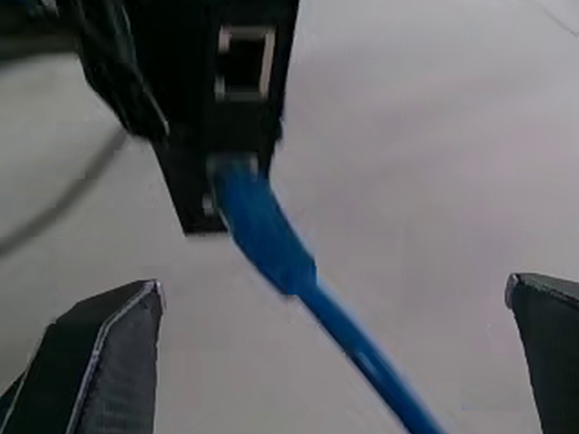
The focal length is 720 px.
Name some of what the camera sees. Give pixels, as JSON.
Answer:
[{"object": "blue Ethernet cable", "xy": [304, 284]}]

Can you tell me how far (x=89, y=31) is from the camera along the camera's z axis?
17.7cm

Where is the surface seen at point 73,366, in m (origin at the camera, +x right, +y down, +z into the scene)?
(-0.022, 0.015, 0.070)

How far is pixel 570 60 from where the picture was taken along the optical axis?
0.451m

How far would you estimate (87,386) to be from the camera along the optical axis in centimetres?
6.8

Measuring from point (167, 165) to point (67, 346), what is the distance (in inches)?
3.38

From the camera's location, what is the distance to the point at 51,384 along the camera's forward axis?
0.222 feet

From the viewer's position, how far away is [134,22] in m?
0.155

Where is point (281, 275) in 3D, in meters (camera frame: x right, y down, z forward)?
(-0.002, 0.011, 0.134)

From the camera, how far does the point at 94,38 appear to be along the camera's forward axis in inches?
6.87

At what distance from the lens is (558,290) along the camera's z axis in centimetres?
8.9

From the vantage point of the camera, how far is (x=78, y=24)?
18.2cm
